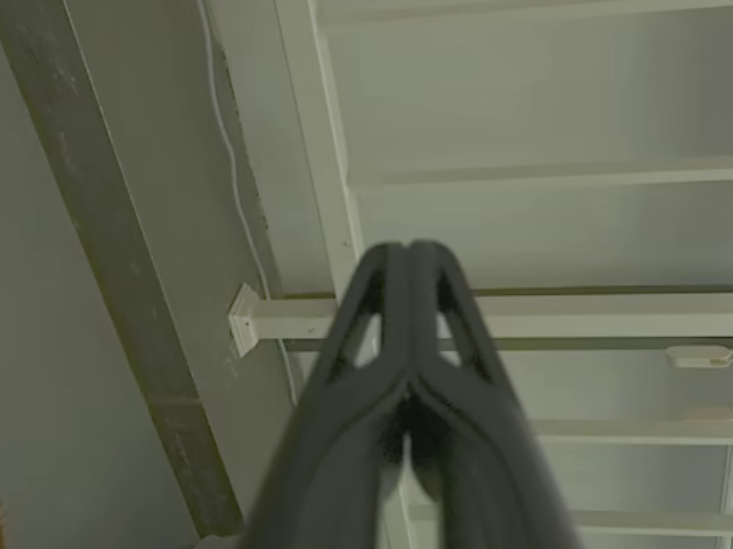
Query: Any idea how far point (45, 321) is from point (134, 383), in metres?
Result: 0.19 metres
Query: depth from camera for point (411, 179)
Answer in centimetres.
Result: 90 centimetres
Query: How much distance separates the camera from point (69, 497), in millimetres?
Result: 811 millimetres
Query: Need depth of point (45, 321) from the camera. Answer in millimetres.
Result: 774 millimetres
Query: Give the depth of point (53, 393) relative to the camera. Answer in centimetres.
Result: 79 centimetres
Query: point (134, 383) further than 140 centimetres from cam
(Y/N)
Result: N
